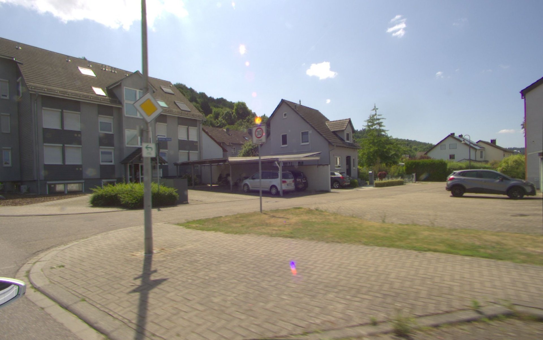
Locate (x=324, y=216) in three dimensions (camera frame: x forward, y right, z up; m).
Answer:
(8.73, 1.64, -1.24)

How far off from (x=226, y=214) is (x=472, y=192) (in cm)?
1415

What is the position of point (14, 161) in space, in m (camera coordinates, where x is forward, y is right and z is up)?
(22.87, -21.22, 1.08)

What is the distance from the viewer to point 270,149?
3437 centimetres

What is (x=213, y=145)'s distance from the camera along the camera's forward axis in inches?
1415

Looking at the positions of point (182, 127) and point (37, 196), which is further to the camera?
point (182, 127)

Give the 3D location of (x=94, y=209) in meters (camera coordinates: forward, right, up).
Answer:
(12.24, -7.84, -1.46)

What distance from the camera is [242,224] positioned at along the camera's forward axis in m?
7.74

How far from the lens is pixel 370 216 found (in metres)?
9.85

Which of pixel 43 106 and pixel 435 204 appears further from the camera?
pixel 43 106

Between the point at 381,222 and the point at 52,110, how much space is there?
24.8 meters

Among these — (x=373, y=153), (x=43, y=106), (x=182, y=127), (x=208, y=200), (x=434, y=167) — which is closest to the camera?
(x=208, y=200)

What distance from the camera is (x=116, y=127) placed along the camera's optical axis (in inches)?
983

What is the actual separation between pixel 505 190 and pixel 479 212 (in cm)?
638

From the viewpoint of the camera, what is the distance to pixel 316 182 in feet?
74.2

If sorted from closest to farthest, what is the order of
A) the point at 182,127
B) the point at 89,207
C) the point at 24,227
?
1. the point at 24,227
2. the point at 89,207
3. the point at 182,127

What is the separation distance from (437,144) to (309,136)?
6354 cm

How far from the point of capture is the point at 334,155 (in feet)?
93.9

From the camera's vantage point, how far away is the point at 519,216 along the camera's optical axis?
9724 mm

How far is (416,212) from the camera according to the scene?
1048 centimetres

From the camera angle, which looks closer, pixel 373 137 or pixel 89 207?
pixel 89 207

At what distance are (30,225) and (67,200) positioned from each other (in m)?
8.01

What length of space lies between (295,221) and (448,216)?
600 cm
